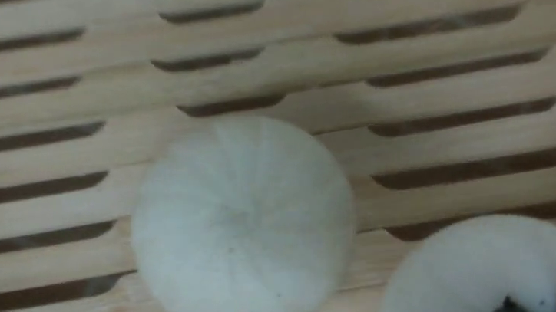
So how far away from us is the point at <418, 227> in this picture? Somewhere near 17.3 cm.
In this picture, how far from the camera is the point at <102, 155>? The depth is 18.0 cm.
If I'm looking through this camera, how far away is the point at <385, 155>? 17.9 cm from the camera.
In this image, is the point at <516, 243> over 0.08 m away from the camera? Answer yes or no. yes
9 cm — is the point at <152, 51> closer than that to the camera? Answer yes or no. no
